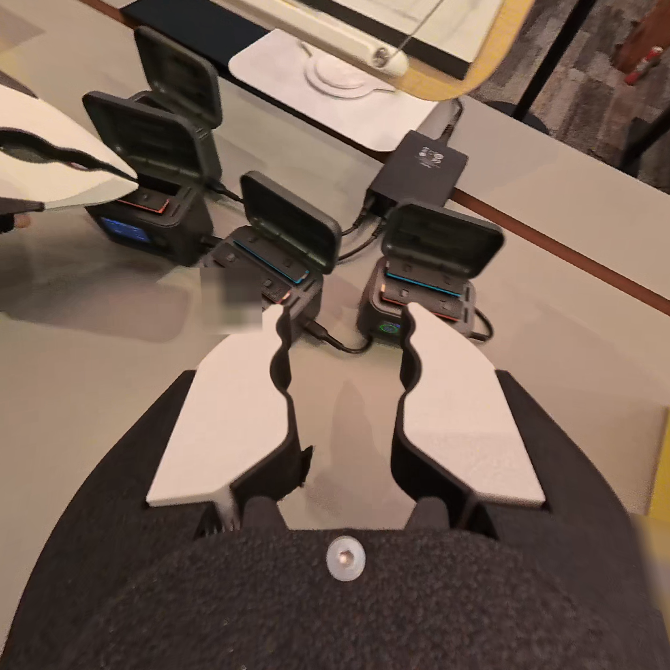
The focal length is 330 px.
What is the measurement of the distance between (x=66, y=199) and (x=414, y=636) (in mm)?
256

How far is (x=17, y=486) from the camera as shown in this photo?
0.207 m

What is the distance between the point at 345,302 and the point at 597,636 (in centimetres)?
24.5

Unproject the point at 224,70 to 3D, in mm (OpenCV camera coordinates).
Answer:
(-128, -312, 382)

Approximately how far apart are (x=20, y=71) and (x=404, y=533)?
0.532 metres

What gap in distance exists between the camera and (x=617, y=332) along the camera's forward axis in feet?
0.949

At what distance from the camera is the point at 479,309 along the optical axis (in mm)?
286

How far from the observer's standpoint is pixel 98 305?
25.5 centimetres

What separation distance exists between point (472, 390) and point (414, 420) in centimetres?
2.0

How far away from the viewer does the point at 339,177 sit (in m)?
0.329

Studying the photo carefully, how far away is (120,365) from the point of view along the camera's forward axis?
0.786 ft

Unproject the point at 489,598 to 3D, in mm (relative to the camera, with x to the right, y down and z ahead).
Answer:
(22, 36, 45)

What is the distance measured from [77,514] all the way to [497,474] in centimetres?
7.9

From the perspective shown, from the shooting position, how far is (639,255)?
328 mm

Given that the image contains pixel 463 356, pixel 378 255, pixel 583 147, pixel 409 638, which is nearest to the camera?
pixel 409 638

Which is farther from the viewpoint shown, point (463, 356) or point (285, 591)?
point (463, 356)

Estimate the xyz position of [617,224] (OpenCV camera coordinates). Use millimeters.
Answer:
(310, -122, 342)

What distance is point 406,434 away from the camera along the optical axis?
7.3cm

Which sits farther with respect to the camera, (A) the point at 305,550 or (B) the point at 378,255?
(B) the point at 378,255

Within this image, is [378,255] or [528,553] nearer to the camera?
[528,553]

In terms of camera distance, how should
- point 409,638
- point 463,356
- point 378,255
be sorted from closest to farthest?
1. point 409,638
2. point 463,356
3. point 378,255

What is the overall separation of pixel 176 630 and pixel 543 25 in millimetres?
2890

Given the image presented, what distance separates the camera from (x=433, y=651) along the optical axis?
41 mm
